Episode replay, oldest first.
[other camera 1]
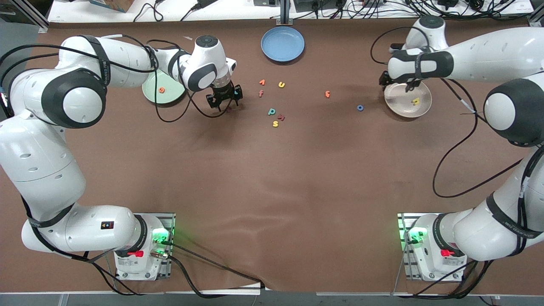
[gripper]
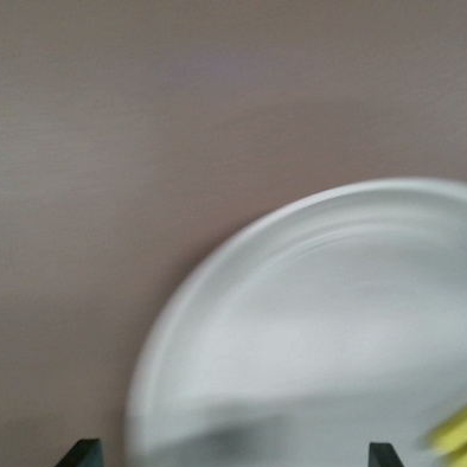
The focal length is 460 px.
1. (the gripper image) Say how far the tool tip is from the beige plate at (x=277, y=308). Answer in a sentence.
The gap is 0.058 m.
